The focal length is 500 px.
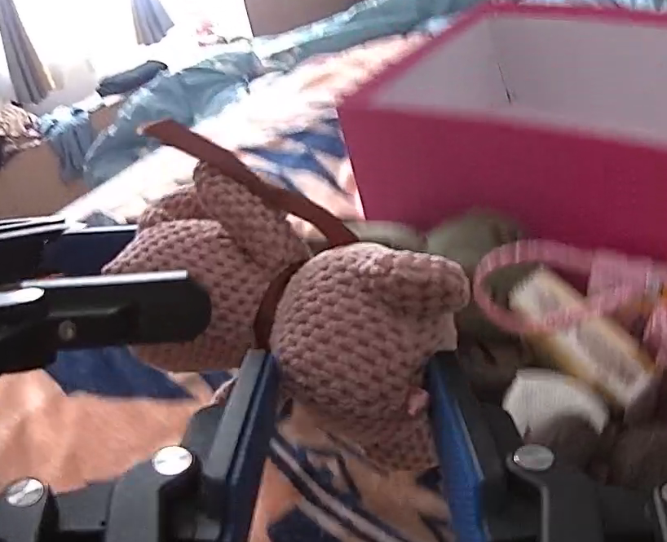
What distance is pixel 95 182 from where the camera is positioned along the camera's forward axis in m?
1.005

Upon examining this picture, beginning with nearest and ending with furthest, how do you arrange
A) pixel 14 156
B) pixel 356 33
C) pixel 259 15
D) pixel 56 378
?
pixel 56 378
pixel 356 33
pixel 14 156
pixel 259 15

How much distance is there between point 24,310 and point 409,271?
0.311 feet

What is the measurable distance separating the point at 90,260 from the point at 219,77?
1.013m

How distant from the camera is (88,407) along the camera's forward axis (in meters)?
0.269

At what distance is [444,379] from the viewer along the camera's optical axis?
0.108 metres

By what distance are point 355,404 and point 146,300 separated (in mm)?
60

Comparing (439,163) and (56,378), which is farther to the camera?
(56,378)

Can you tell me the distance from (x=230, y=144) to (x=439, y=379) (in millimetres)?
464

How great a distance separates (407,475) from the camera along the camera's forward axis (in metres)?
0.200

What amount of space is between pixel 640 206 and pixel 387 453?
15.3 cm

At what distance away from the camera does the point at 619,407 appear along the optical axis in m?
0.155

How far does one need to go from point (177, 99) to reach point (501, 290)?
3.180ft

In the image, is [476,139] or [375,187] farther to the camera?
[375,187]

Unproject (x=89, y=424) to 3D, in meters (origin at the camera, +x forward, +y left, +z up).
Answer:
(0.258, 0.142, -0.091)

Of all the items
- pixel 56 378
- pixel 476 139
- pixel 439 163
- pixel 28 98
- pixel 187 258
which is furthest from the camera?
pixel 28 98

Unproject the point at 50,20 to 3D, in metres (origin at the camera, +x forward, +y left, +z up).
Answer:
(1.882, 1.352, 1.155)

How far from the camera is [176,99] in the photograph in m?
1.003

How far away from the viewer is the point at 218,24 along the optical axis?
7.902 ft

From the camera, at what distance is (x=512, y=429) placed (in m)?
0.090

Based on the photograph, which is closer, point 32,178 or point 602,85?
point 602,85

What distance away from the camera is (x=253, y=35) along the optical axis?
2.368m

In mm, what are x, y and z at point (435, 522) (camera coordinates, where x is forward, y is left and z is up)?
(181, -40, -102)
